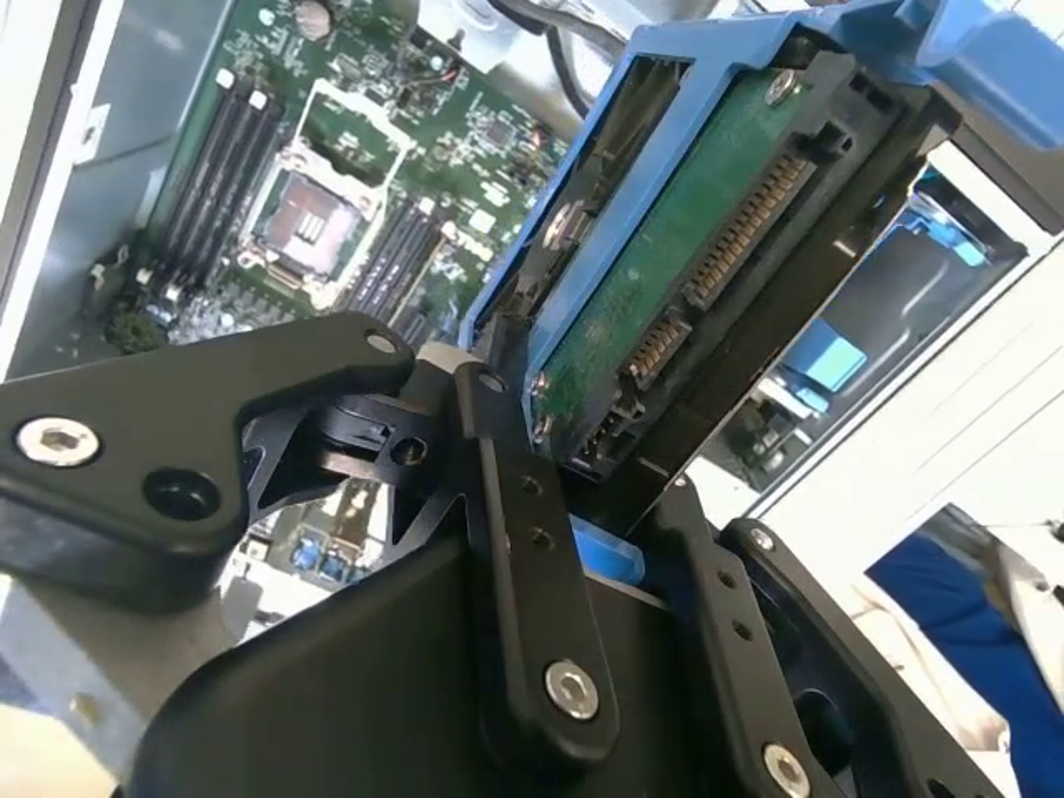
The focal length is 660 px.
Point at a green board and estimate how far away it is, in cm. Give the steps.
Location: (737, 142)
Edges: (552, 418), (765, 102)
Size in pixels = sqrt((765 - 552)^2 + (418 - 102)^2) = 381 px
Physical size ≈ 6.0 cm
Depth = focal length * physical size / size in pixels = 660 * 6.0 / 381 = 10.4 cm
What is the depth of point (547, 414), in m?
0.120
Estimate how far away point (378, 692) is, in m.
0.061
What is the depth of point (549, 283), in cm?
14.6
